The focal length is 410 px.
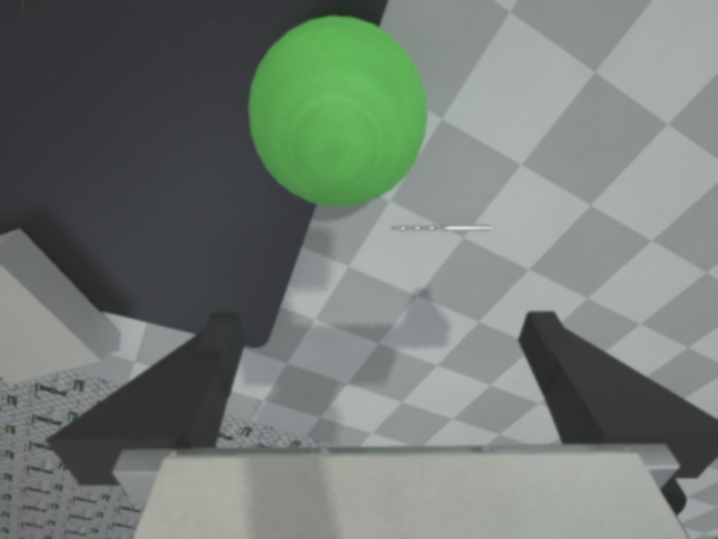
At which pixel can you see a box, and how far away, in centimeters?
(44, 316), 22.6 centimeters

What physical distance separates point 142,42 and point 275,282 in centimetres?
13.3

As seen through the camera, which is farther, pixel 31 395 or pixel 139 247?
pixel 31 395

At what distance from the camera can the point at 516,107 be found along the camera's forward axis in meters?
0.187

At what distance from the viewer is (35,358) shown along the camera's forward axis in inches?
9.69

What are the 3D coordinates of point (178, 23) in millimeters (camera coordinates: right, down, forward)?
(-73, -100, 166)

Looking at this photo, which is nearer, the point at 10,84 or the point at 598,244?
the point at 10,84

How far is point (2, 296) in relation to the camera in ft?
0.714

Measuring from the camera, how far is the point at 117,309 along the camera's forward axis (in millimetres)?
257

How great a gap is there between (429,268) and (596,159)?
101mm

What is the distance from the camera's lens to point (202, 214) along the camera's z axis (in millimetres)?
217

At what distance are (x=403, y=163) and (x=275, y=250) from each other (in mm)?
111

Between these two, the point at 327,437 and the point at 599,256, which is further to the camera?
the point at 327,437

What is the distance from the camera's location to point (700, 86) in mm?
182

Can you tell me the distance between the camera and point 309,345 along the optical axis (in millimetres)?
279

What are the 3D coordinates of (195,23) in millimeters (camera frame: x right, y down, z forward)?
(-66, -100, 166)

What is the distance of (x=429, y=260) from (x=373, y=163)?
113 mm

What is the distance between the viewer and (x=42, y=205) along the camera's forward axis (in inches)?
8.42

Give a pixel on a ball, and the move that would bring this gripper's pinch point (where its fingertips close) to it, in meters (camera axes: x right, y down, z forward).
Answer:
(338, 111), offset (-0.014, -0.067, -0.008)
